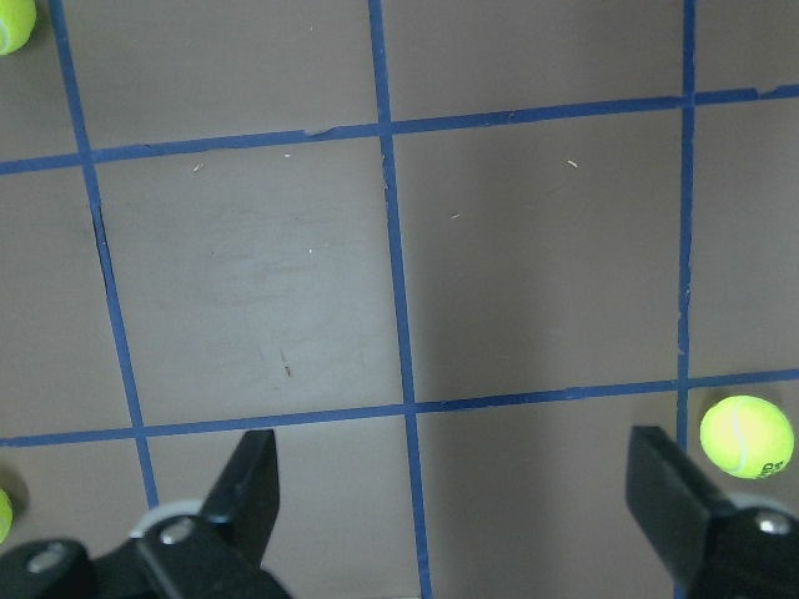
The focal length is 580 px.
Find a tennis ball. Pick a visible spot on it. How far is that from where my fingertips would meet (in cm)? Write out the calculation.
Where the fingertips would meet: pixel (451, 439), depth ≈ 15.9 cm
Tennis ball: pixel (744, 431), depth ≈ 46.2 cm
Forward = object depth − fingertip depth = 46.2 − 15.9 = 30.3 cm
Right of the fingertips ≈ 25.4 cm
Down from the fingertips ≈ 6.8 cm
Distance = √(forward² + right² + down²) = √(30.3² + 25.4² + 6.8²) = 40.1 cm
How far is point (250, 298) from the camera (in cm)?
48.9
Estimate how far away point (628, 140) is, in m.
0.47
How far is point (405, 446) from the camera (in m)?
0.52
